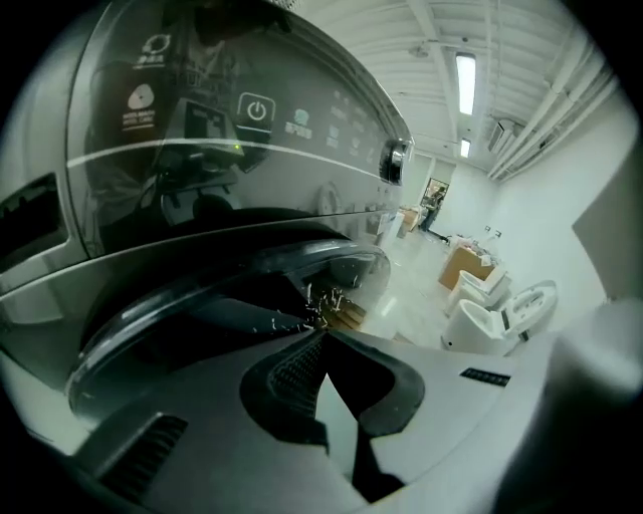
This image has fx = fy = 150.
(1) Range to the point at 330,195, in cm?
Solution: 12 centimeters
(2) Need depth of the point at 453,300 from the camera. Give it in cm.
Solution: 138 centimeters
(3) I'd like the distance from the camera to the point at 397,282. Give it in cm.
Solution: 183 centimeters
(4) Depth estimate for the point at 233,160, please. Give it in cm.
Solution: 6 centimeters
